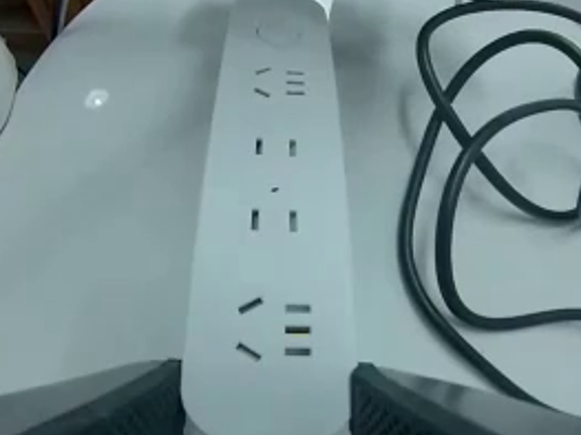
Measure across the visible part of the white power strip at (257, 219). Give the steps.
Actual size ≈ 4.7 cm
Edges: (200, 214), (347, 229)
Size in the image = √((347 - 200)² + (229 - 214)²) = 148 px
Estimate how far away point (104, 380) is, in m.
0.071
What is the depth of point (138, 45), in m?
0.201
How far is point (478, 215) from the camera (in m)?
0.149
